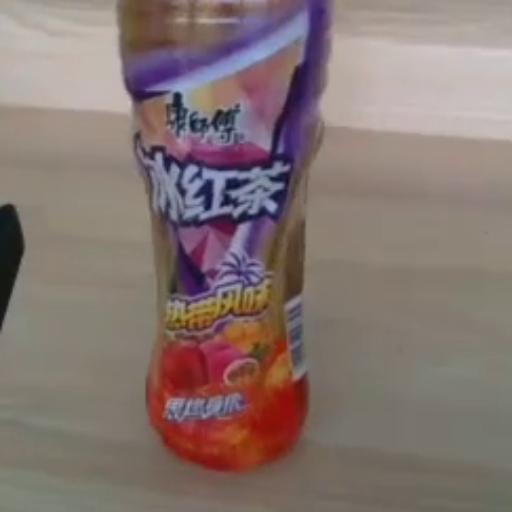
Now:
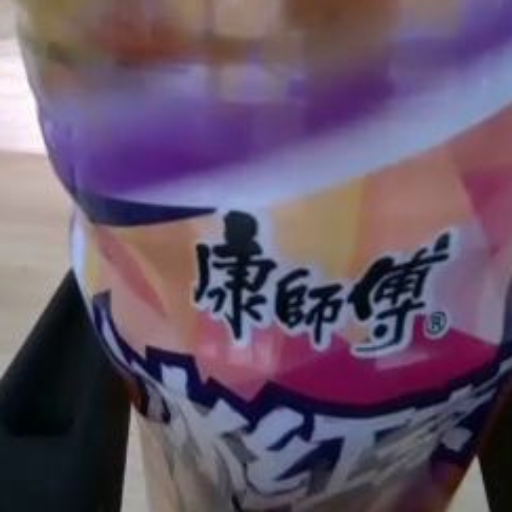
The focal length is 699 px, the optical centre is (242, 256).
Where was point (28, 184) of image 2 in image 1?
[6, 133]
